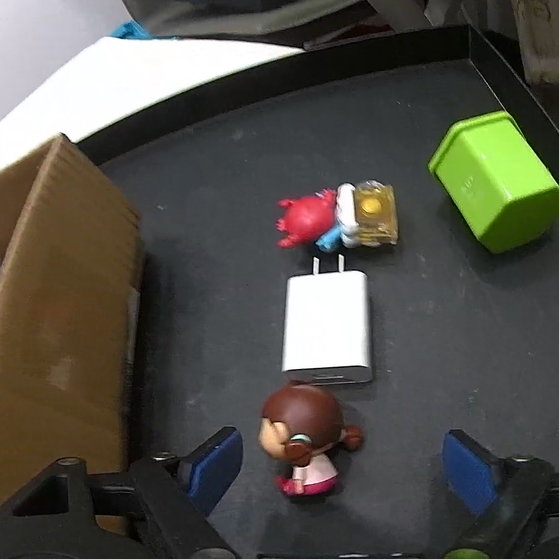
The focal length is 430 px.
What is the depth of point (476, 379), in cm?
17.8
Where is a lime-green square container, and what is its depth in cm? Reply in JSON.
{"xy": [507, 196], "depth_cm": 16.4}
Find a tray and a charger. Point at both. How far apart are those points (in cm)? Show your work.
Tray: at (542, 350), depth ≈ 17.8 cm
Charger: at (327, 327), depth ≈ 18.1 cm
Difference across the image ≈ 9.6 cm
Depth difference = 18.1 − 17.8 = 0.3 cm
Straight-line distance = √(difference across the image² + depth difference²) = √(9.6² + 0.3²) = 9.6 cm
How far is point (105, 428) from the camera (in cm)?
16.1
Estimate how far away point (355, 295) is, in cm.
18.6
